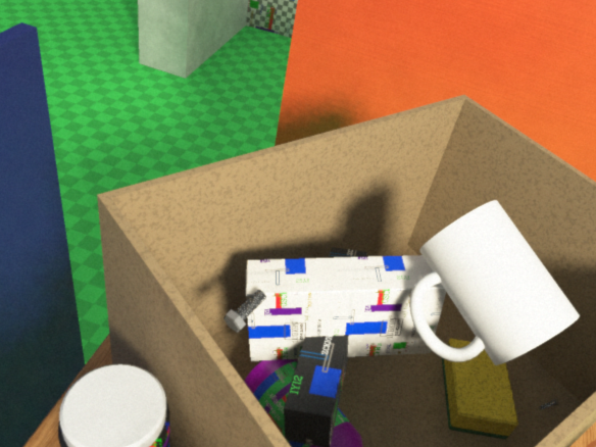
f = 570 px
[request] If I'm looking through this camera, how far away is the point at 239,12?
a) 43.3 in
b) 68.5 in
c) 108.4 in
[reply] c
[request] Out of the bolt at 244,311 and the jar at 115,423, which one is the farther away?
a) the bolt
b) the jar
[reply] a
[request] what depth is the box at 339,304 at
a) 18.4 in
b) 33.0 in
[reply] a
[request] How far is the point at 181,199 from me, looking through this camera?
a) 17.5 in
b) 8.4 in
c) 4.1 in
[reply] a
[request] Please report the distance between the lens and the sponge at 479,395.
a) 34.1 in
b) 53.5 in
c) 21.8 in
[reply] c
[request] I'd like the distance from the camera to the point at 267,263.
a) 28.9 in
b) 44.3 in
c) 18.8 in
[reply] c
[request] Using depth, how far is the box at 339,304 from the point at 6,57?
a) 34.6 in
b) 10.2 in
c) 18.8 in
d) 5.5 in
[reply] c
[request] Estimate depth: the point at 6,57.
a) 25.8 in
b) 59.2 in
c) 39.1 in
[reply] a
